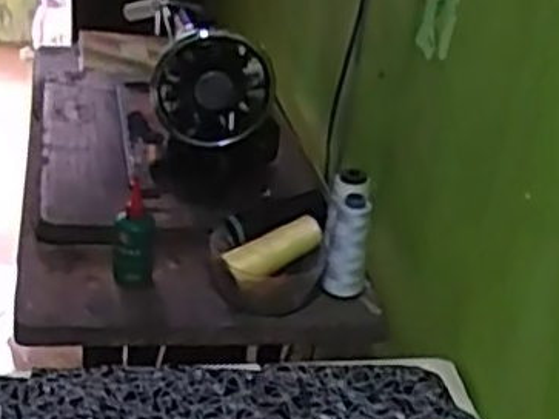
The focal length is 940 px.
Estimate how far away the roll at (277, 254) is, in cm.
98.5
